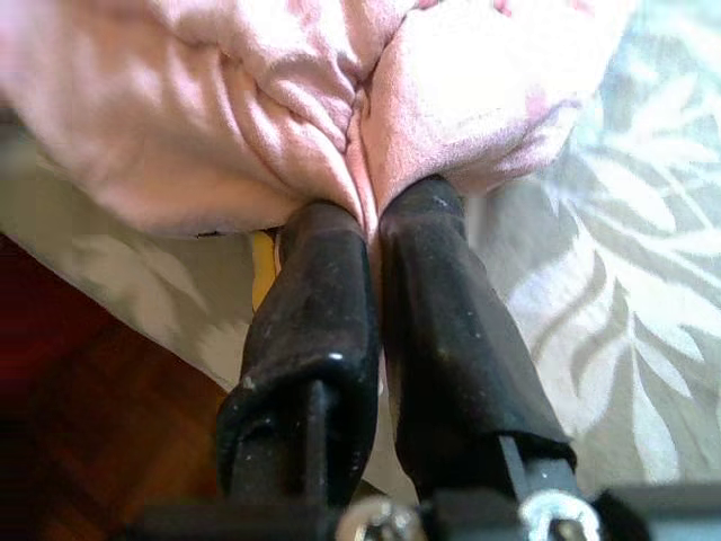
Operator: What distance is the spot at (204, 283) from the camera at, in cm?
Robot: That's 20.8 centimeters.
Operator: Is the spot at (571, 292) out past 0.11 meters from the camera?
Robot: yes
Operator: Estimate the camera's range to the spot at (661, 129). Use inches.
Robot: Close to 7.7 inches.
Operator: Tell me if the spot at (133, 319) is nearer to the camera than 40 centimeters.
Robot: yes
